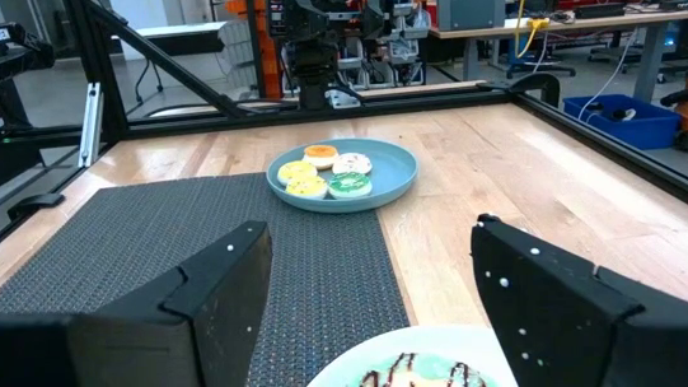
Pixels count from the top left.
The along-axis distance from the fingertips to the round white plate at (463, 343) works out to 0.099 meters.
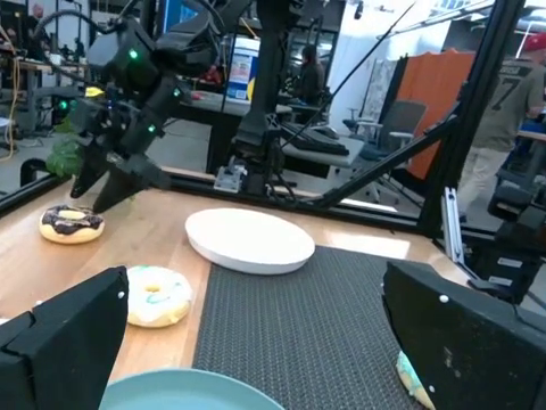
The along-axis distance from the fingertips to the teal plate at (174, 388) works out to 0.121 meters.
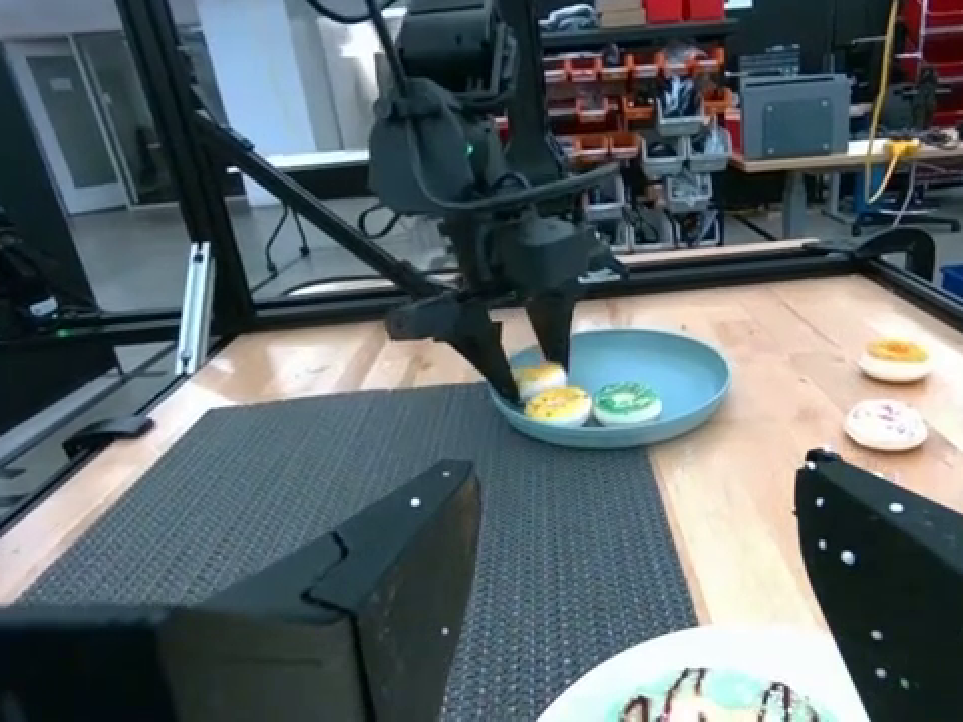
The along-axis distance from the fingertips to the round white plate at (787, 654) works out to 0.098 meters.
